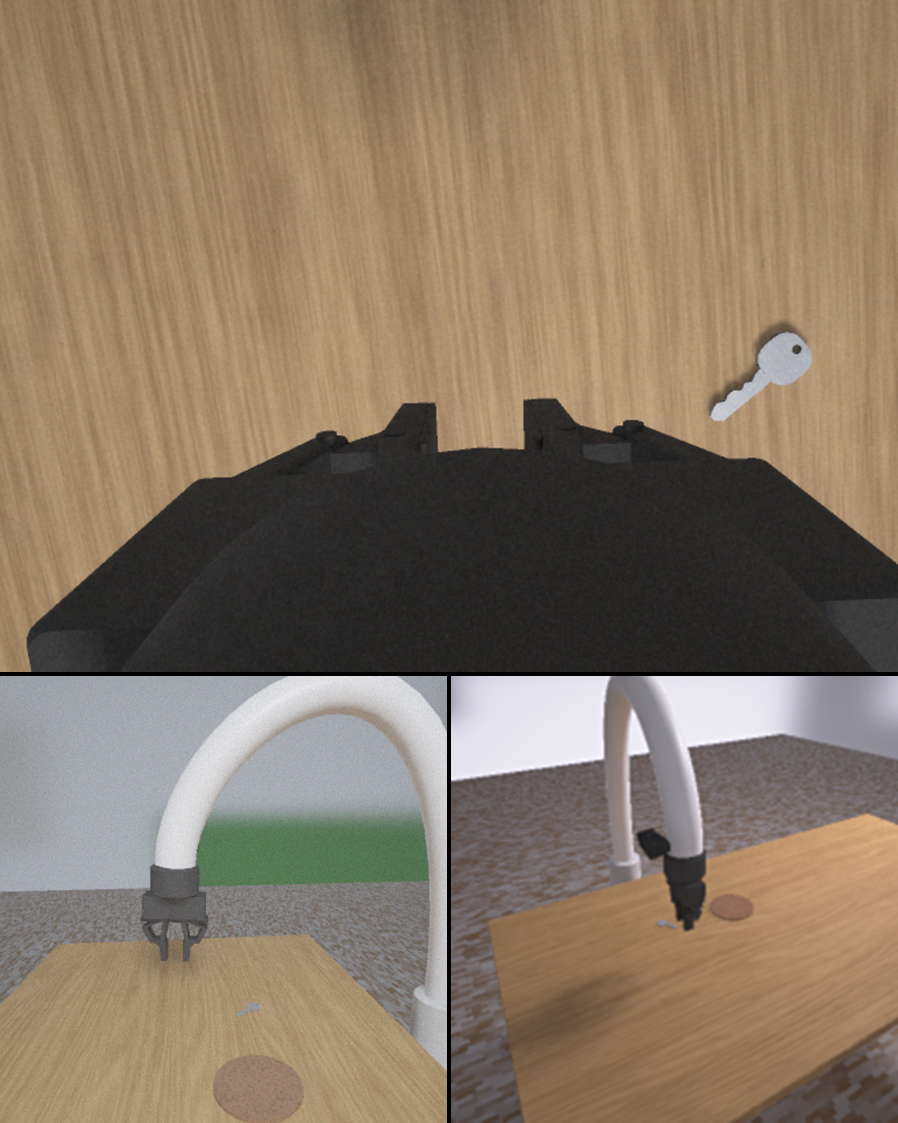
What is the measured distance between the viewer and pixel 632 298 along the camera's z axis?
0.243 m

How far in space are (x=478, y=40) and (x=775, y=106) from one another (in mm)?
120

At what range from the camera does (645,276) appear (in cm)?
24.1

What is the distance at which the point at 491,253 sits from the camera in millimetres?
245

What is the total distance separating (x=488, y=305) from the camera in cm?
24.8

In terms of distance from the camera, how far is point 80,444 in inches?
10.70

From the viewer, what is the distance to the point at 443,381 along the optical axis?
0.835ft

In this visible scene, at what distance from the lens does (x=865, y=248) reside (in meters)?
0.232

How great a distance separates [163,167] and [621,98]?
0.613 feet

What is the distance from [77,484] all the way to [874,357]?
0.349 metres

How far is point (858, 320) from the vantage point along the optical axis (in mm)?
237

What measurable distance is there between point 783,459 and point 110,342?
0.294m

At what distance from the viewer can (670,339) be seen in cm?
24.4

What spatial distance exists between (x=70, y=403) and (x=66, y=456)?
0.081 ft

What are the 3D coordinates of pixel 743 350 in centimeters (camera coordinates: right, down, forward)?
(12.4, 0.6, 24.2)

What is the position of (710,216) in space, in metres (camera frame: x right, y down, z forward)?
(0.107, -0.049, 0.235)

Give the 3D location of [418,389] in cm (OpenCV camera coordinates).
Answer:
(-1.2, 2.3, 25.6)
